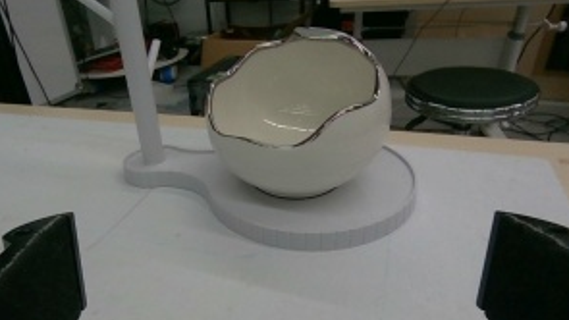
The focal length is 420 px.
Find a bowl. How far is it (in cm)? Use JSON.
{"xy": [299, 126], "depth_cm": 35.8}
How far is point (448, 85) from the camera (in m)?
1.10
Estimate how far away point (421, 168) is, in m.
0.37
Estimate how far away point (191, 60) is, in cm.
346.4
